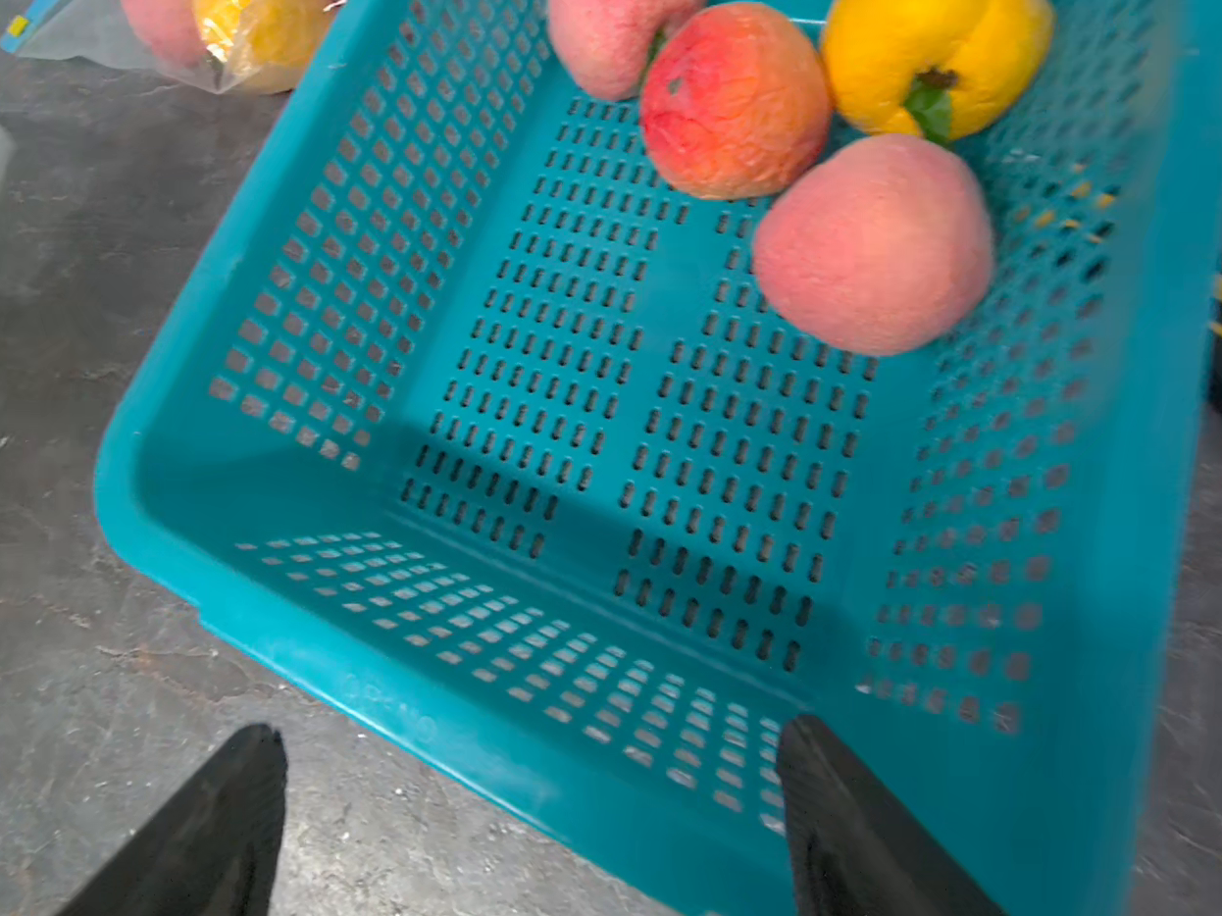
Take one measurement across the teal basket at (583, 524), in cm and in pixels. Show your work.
Physical span: about 26.9 cm
Edges: (191, 276), (1200, 416)
Span in pixels = sqrt((1200 - 191)^2 + (416 - 276)^2) = 1019 px
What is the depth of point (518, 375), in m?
0.297
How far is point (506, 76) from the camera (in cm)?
31.7
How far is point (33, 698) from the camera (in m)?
0.304
